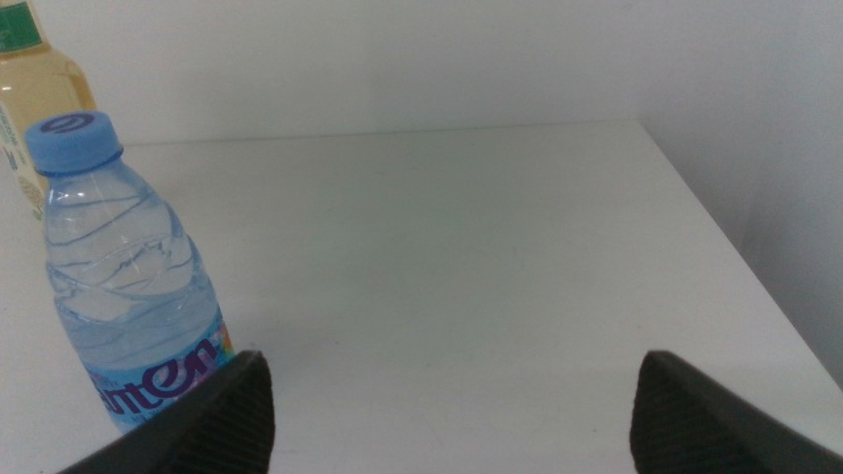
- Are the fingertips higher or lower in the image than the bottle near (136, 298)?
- lower
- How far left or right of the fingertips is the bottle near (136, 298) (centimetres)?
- 12.6 cm to the left
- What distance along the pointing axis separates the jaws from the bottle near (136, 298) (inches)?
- 4.9 in
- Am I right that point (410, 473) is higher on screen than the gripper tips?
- no
